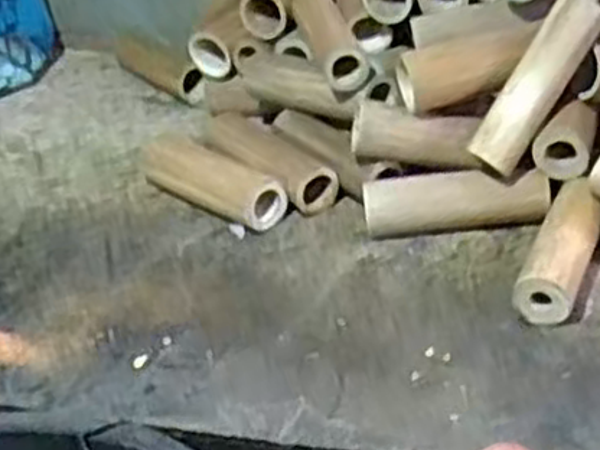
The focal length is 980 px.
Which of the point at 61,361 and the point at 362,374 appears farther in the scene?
the point at 61,361

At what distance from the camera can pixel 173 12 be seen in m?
1.425

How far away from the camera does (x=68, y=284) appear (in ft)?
3.301

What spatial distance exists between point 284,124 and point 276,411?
43.0 centimetres

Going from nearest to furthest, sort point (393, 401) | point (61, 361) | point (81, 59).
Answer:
point (393, 401), point (61, 361), point (81, 59)

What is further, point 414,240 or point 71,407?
point 414,240

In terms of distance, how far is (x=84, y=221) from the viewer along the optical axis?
1.096 meters

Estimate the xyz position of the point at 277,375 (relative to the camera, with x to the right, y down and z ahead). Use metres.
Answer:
(-0.018, 0.127, 0.829)

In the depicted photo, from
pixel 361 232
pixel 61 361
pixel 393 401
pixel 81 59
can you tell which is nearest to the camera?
pixel 393 401

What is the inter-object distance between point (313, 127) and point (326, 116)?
2.4 cm

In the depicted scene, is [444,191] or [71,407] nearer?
[71,407]

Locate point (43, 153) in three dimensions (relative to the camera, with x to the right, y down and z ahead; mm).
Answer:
(-296, -81, 1240)

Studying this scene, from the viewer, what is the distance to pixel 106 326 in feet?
3.057

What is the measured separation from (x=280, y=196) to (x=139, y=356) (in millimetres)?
231

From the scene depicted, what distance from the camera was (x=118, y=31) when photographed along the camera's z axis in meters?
1.494

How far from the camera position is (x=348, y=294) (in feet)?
2.995

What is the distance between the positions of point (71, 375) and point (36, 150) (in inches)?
17.62

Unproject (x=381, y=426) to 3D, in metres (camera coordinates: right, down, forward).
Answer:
(0.063, 0.157, 0.758)

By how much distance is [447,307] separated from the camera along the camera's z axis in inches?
34.32

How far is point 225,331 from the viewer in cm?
89.6

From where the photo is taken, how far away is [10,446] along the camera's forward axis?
33.10 inches

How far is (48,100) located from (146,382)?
62.9 cm

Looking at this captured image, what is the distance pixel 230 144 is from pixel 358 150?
0.178 m
